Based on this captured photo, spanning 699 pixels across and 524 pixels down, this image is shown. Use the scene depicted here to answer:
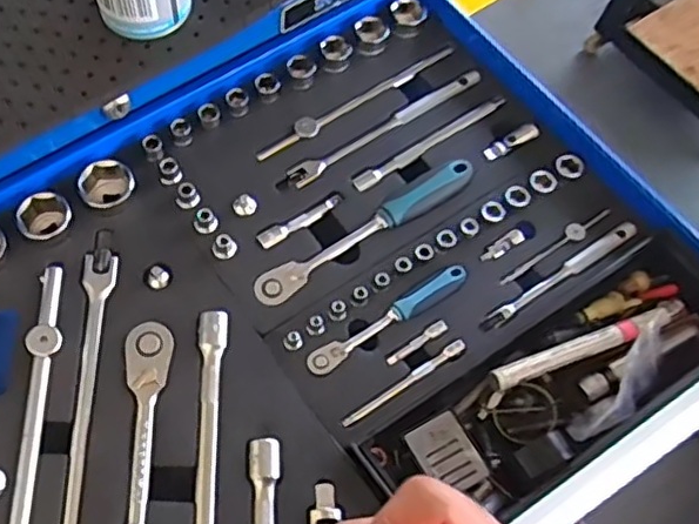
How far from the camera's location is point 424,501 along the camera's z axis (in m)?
0.227

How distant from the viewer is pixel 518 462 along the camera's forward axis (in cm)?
48.5

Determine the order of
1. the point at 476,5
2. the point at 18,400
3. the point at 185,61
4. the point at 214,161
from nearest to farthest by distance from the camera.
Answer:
the point at 18,400, the point at 185,61, the point at 214,161, the point at 476,5

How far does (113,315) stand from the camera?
48.7 centimetres

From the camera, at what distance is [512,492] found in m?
0.475

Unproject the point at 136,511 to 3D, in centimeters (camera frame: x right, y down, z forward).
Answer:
(-13.4, 15.8, 43.0)

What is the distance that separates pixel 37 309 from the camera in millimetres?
482

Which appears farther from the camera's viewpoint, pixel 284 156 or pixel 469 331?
pixel 284 156

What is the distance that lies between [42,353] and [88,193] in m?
0.139

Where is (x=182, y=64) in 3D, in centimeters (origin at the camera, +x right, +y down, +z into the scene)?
(-11.9, -13.9, 50.6)

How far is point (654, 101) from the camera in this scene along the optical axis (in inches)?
71.56

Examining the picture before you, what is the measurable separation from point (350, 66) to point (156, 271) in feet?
0.802

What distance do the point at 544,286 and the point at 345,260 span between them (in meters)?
0.140

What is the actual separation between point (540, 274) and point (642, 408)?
0.111m

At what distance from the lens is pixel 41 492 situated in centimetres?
42.8

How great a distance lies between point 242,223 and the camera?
1.753ft

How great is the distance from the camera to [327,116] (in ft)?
1.929

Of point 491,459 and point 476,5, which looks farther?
point 476,5

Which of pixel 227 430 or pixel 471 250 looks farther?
pixel 471 250

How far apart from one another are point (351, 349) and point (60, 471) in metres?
0.211

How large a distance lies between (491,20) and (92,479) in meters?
1.868

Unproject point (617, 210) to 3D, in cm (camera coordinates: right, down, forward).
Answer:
(19.5, -3.6, 58.0)

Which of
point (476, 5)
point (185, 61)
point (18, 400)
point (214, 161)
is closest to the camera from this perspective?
point (18, 400)
